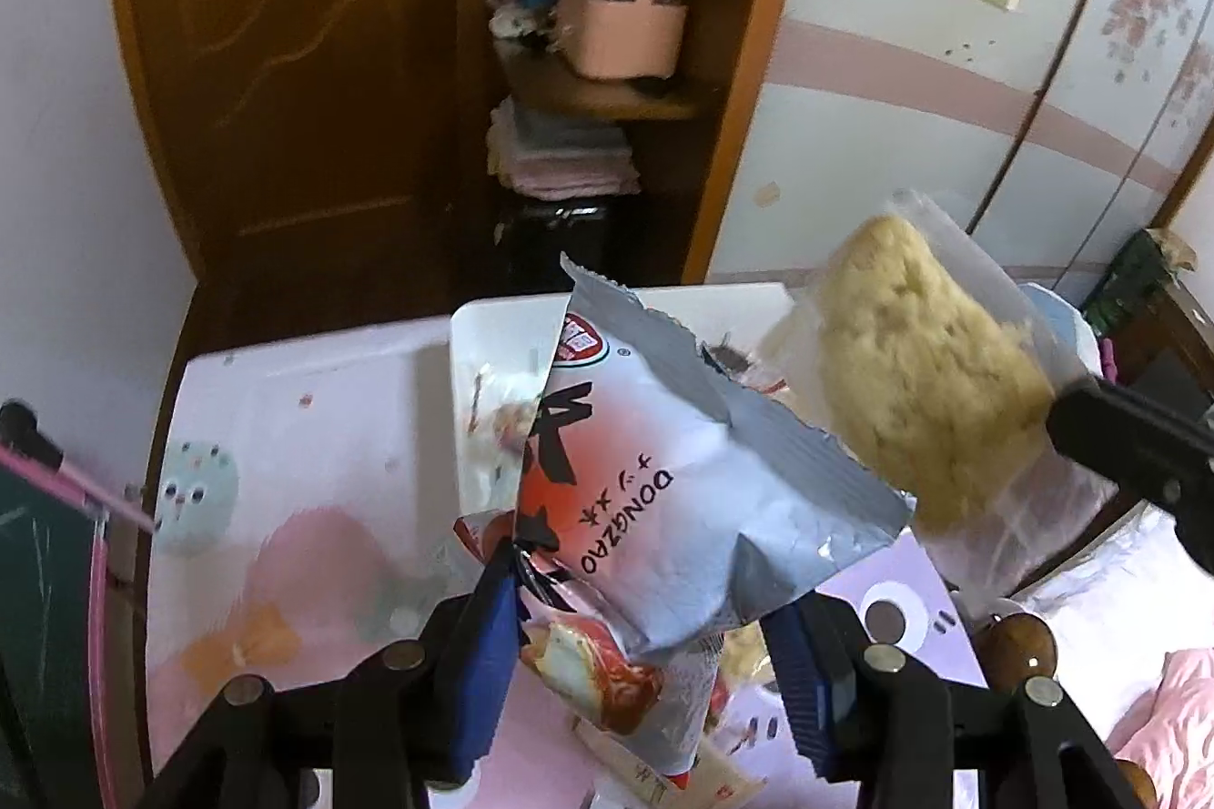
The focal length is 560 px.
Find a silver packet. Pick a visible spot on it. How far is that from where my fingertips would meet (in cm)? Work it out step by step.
Where the fingertips would meet: at (635, 554), depth: about 13.1 cm
Silver packet: at (694, 484), depth: about 9.5 cm
Ahead = object depth - fingertip depth = 9.5 - 13.1 = -3.6 cm
Right of the fingertips: about 1.0 cm
Down from the fingertips: about -2.2 cm
Straight-line distance = sqrt(ahead^2 + right^2 + down^2) = sqrt((-3.6)^2 + 1.0^2 + (-2.2)^2) = 4.3 cm
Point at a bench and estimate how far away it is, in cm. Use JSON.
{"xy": [292, 429], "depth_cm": 41.8}
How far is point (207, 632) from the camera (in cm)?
30.3
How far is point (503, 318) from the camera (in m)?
0.429
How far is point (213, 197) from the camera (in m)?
1.102
